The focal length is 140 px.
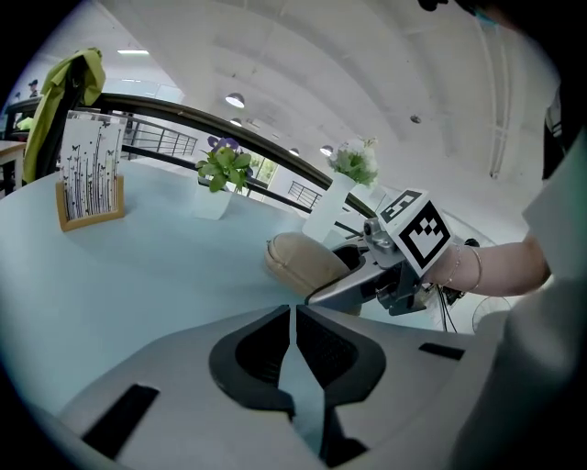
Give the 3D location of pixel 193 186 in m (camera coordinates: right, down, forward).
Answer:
(-0.309, -0.155, 0.364)

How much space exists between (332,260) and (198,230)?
8.52 inches

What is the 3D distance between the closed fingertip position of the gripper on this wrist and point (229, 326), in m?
0.063

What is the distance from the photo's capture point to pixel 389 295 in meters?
0.147

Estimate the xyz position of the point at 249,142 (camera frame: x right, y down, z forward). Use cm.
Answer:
(-19.2, -41.6, 53.1)

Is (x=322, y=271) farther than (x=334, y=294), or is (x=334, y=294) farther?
(x=322, y=271)

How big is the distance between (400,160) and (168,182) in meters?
4.855

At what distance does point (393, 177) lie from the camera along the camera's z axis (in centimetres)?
346.5

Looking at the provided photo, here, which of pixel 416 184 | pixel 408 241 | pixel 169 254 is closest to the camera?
pixel 408 241

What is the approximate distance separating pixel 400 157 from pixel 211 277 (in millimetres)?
4872

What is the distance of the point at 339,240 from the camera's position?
0.698m

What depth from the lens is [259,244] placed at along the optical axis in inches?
10.62

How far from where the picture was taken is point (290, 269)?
14.7 cm

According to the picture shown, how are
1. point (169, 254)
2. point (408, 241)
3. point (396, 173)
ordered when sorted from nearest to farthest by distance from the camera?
1. point (408, 241)
2. point (169, 254)
3. point (396, 173)

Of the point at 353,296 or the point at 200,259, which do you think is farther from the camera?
the point at 200,259

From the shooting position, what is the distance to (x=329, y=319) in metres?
0.079

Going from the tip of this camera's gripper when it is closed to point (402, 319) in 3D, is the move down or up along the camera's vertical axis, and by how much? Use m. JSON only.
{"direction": "down", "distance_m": 0.155}

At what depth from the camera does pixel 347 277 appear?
14.8 centimetres

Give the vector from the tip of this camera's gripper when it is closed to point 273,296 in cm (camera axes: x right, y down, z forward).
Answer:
(-3.4, 2.5, 6.1)

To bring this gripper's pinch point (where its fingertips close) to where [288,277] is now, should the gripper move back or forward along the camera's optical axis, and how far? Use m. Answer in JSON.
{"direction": "forward", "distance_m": 0.038}

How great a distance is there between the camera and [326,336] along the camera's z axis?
6.7cm

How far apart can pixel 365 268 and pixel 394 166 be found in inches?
188.31

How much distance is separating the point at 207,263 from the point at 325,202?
38.5 cm

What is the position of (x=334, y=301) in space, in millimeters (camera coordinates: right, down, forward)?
(45, 71, 140)

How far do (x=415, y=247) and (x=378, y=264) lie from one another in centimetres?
4.4

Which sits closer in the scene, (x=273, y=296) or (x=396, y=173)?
(x=273, y=296)

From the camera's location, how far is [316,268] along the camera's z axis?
0.157 metres
